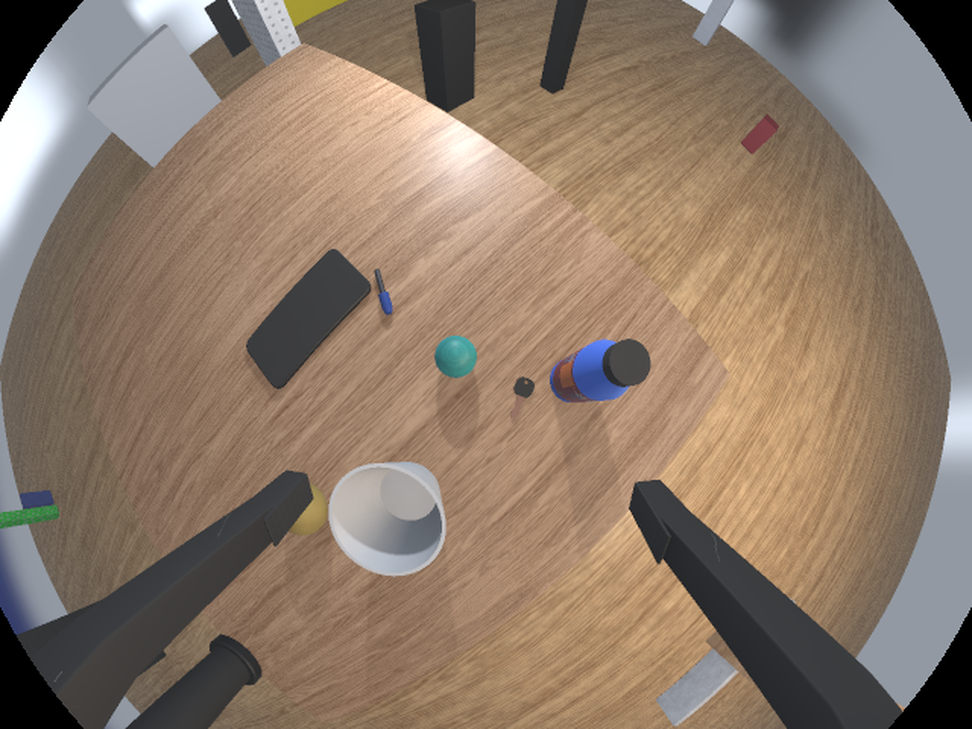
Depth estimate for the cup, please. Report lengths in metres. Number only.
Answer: 0.302
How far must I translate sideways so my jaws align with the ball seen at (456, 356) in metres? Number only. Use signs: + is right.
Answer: -0.027
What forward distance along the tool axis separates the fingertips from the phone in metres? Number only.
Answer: 0.241
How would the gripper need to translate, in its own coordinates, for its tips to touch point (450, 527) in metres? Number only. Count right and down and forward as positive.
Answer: (-0.036, +0.172, +0.182)
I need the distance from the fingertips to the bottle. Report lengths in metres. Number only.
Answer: 0.154
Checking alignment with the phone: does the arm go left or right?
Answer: left
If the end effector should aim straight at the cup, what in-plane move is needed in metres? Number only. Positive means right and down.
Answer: (-0.095, +0.156)
